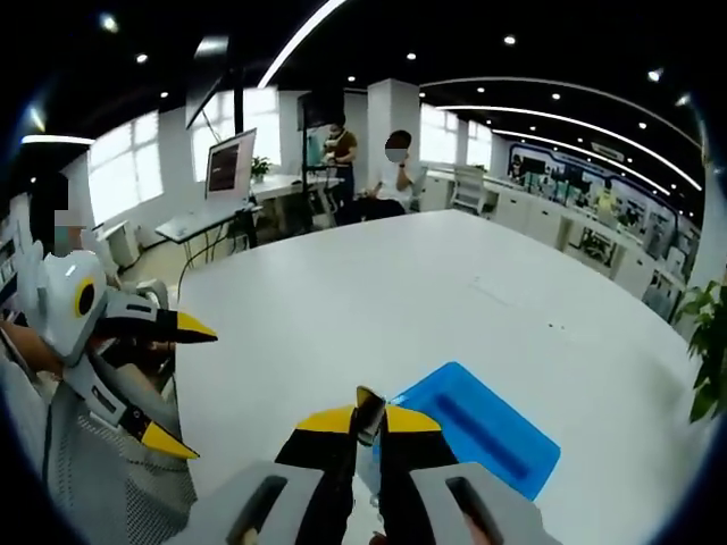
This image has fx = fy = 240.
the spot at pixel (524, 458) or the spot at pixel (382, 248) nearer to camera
The spot at pixel (524, 458)

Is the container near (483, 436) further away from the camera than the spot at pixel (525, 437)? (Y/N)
Y

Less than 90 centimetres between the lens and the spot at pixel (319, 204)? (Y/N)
N

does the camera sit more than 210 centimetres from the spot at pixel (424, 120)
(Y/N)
Y

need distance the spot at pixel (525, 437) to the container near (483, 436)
5.0 centimetres

